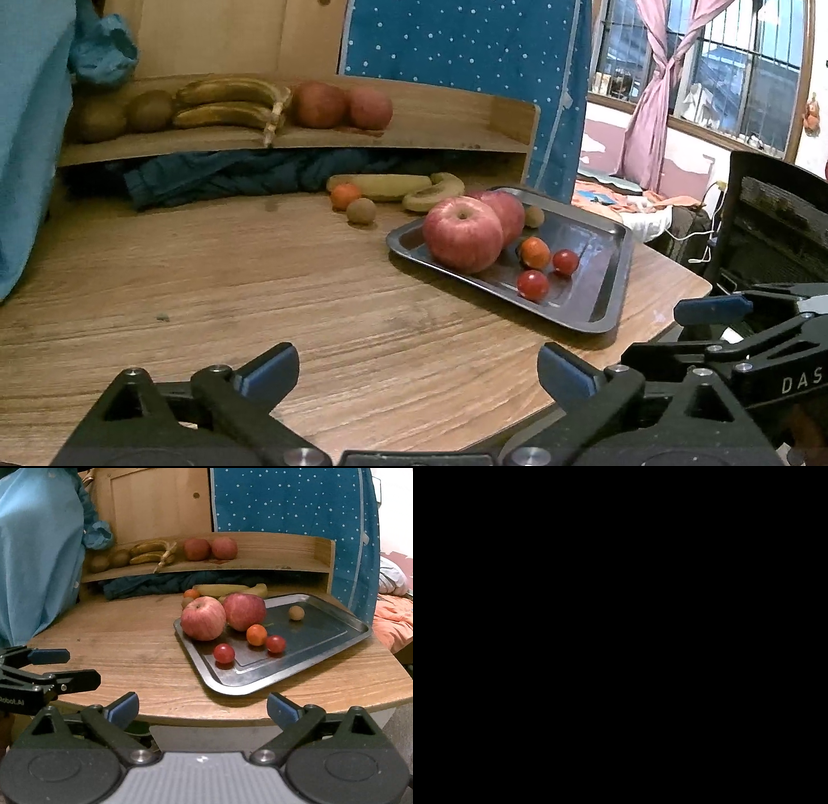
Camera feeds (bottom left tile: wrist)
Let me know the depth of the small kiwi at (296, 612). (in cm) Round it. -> Roughly 33 cm from the viewpoint.
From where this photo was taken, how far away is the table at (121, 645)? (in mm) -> Roughly 312 mm from the viewpoint.
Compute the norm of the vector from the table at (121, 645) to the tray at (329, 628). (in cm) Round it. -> About 34 cm, straight-line.
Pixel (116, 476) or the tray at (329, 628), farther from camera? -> pixel (116, 476)
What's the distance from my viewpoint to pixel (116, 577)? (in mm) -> 498 mm from the camera.
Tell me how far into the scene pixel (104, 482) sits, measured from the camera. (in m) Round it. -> Roughly 0.46 m.
